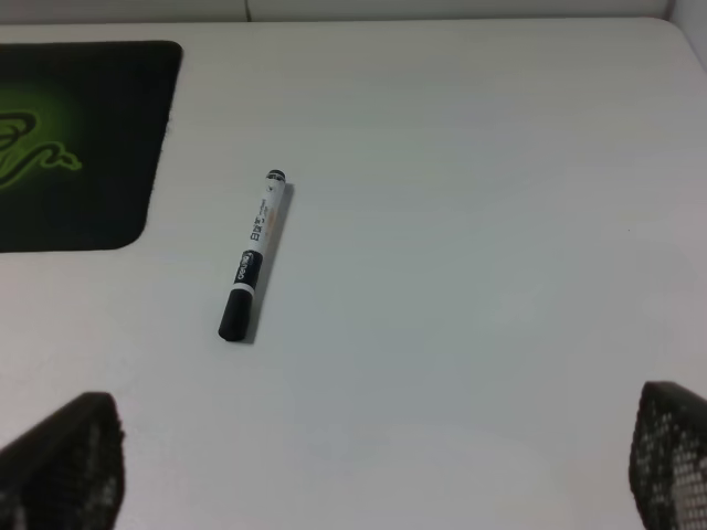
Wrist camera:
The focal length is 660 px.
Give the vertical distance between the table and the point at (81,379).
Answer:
0.0 centimetres
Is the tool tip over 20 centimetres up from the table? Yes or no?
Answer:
yes
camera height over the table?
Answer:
35.8 centimetres
